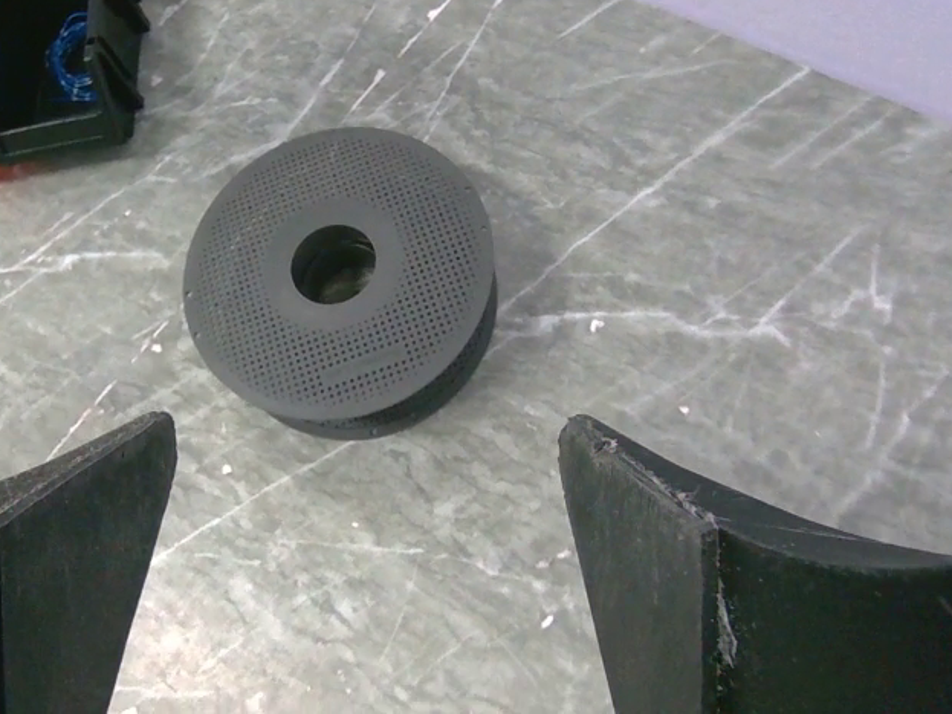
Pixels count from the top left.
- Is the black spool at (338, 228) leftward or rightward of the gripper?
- Left
